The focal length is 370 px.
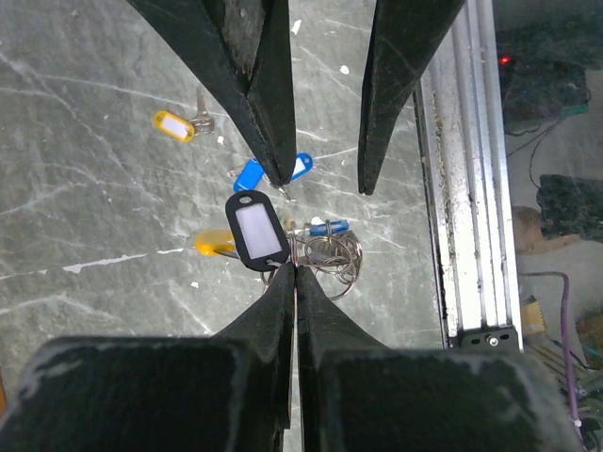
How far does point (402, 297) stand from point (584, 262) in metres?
0.23

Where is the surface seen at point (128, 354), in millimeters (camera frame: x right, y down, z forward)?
(-17, 12, 36)

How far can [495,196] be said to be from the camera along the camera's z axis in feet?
1.41

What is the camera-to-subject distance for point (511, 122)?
426 mm

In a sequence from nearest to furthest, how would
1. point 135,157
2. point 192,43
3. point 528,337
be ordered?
point 192,43 → point 135,157 → point 528,337

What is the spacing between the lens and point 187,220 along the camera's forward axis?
0.43 meters

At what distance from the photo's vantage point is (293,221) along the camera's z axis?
42.8 centimetres

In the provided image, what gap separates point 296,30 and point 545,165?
1.082 ft

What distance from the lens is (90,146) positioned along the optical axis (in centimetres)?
41.6

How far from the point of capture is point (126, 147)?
417mm

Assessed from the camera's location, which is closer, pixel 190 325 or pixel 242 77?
pixel 242 77

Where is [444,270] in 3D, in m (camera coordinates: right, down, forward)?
(0.170, 0.050, 0.437)

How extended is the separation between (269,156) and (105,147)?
37.7 centimetres

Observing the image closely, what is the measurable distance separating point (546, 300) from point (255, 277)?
0.36 m

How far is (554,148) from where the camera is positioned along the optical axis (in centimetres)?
43.2

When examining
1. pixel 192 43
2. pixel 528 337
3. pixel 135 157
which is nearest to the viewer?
pixel 192 43

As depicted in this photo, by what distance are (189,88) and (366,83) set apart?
1.237ft

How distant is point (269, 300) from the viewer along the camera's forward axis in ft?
0.34

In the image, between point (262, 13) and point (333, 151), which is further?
point (333, 151)

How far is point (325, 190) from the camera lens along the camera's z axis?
42.5cm

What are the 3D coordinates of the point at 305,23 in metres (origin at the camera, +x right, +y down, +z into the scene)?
(0.006, -0.229, 0.408)

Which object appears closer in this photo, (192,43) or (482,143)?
(192,43)

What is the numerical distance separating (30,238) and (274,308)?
17.70 inches
